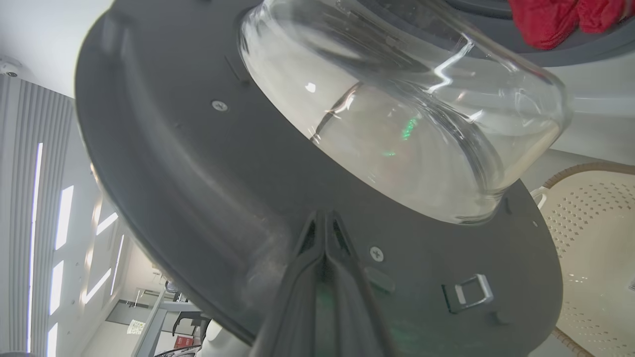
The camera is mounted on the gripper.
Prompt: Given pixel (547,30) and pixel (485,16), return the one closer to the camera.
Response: pixel (547,30)

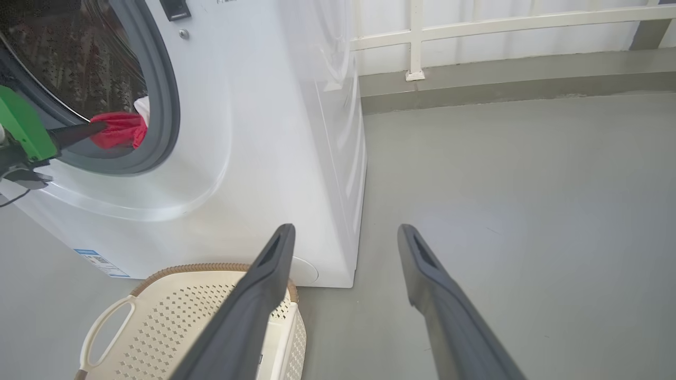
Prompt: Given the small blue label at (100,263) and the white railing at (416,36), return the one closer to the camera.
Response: the small blue label

